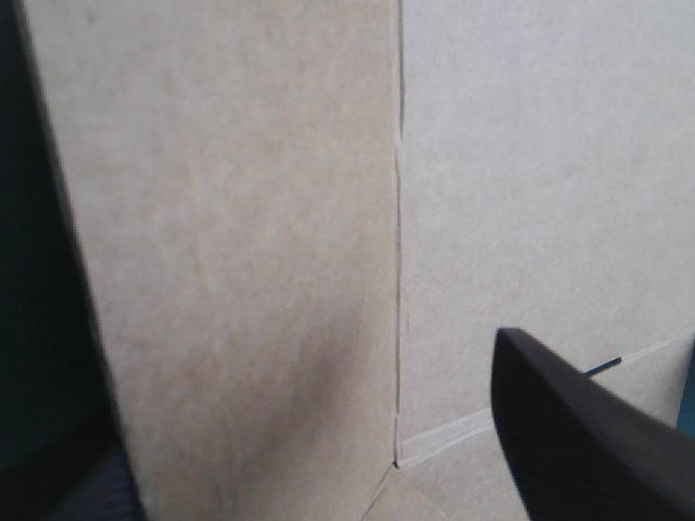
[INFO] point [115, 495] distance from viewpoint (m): 0.074
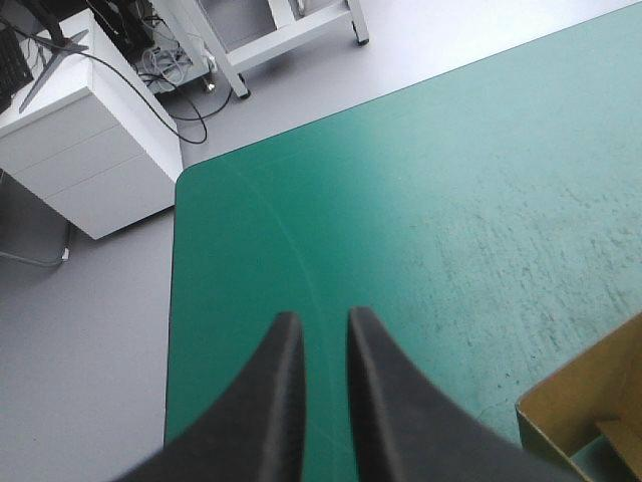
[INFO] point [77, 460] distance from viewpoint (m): 1.377
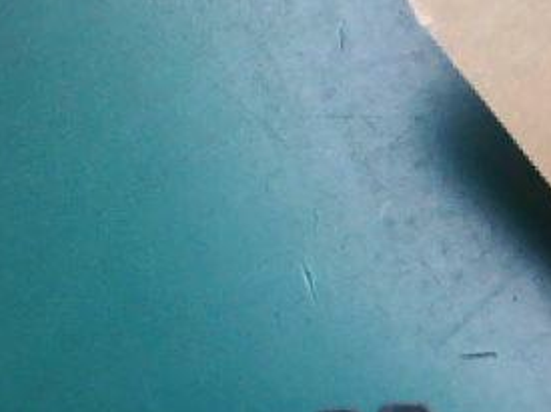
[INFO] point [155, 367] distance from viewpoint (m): 0.272
